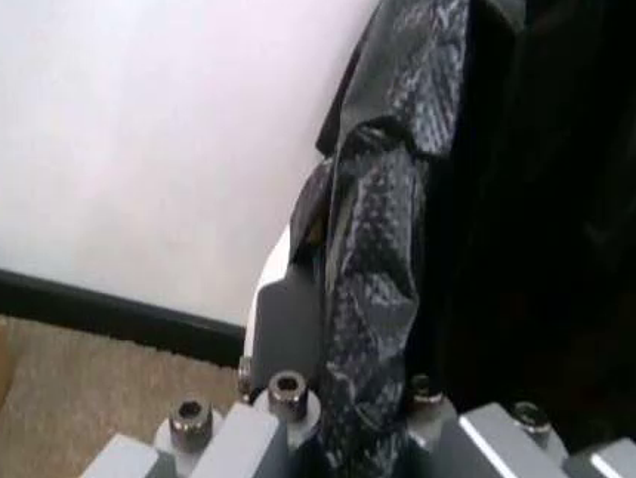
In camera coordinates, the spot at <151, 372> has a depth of 54.2 cm.
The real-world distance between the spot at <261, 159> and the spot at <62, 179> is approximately 19.5 cm.
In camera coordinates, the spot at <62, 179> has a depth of 45.4 cm.
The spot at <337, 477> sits 8.8 cm from the camera.
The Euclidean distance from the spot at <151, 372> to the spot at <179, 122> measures 23.5 cm.
